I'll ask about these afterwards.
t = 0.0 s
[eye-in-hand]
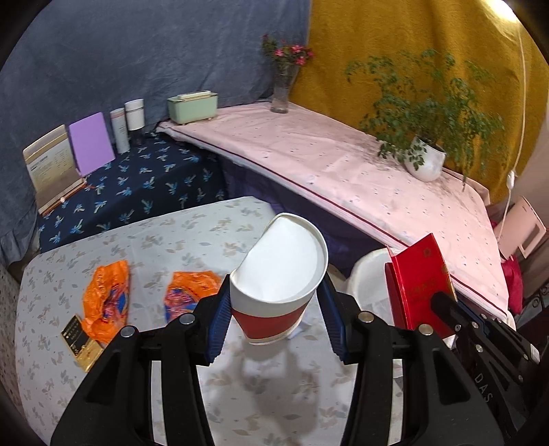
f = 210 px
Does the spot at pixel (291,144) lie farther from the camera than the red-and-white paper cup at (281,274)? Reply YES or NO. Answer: YES
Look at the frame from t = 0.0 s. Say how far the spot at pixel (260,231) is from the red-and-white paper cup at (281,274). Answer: about 12.4 in
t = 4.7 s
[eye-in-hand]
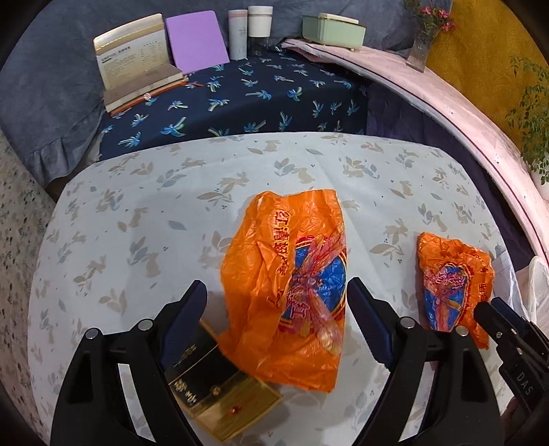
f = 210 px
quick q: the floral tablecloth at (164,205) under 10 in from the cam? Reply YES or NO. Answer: YES
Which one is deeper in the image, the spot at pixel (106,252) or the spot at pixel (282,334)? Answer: the spot at pixel (106,252)
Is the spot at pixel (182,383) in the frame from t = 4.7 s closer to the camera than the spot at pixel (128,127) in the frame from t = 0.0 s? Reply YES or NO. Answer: YES
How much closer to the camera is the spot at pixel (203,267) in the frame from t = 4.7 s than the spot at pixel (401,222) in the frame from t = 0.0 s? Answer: 10.5 in
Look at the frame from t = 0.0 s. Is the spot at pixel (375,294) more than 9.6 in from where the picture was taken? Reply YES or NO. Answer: YES
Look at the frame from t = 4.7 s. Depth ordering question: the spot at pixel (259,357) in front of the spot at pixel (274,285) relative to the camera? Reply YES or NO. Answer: YES
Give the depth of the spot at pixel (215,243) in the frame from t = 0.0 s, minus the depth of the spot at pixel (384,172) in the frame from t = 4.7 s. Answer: 6.0 in
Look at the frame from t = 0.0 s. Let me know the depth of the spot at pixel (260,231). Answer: about 16.0 in
